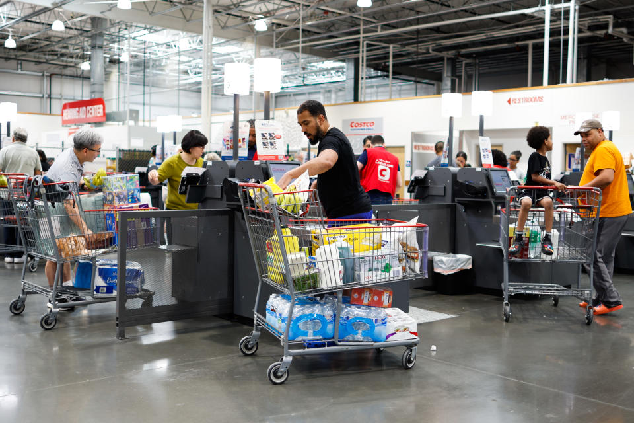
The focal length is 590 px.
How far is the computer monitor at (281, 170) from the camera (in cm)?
440.0
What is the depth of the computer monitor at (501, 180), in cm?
582.4
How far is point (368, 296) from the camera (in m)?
3.590
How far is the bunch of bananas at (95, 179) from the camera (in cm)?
501.6
